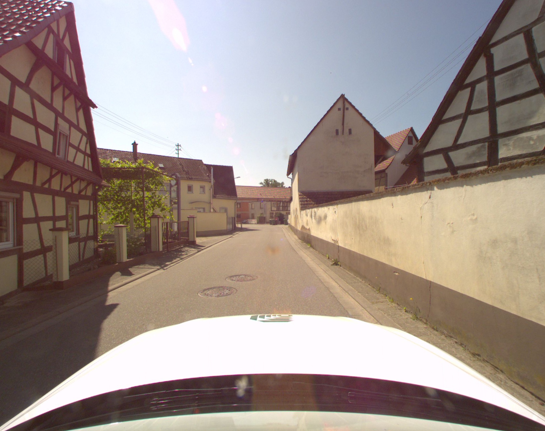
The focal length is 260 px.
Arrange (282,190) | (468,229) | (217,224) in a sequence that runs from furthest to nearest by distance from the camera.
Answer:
(282,190), (217,224), (468,229)

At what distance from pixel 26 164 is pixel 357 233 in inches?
300

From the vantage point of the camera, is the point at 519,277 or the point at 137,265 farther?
the point at 137,265

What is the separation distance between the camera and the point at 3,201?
5.02 metres

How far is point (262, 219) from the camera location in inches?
2367

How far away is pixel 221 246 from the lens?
573 inches

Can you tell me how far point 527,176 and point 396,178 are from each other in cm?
2868

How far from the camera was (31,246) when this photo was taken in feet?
19.2

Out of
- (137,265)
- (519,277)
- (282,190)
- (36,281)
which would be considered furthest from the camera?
(282,190)

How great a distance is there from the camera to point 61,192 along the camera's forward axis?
730 cm

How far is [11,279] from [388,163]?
2970 centimetres

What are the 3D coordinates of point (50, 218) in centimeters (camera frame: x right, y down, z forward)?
(-586, 7, 675)

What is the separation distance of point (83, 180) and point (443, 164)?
451 inches

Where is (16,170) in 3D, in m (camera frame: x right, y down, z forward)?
(-5.09, -0.87, 5.07)

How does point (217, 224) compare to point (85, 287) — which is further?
point (217, 224)

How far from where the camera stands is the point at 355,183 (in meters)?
17.3

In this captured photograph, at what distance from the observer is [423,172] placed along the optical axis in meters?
9.45

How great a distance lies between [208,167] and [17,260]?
99.7ft

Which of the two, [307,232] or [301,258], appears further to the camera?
[307,232]

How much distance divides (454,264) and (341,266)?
15.2 ft

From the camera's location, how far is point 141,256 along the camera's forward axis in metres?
9.78

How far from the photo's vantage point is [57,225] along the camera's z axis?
23.3ft

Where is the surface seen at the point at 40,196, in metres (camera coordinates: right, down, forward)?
(-5.69, -0.45, 6.28)
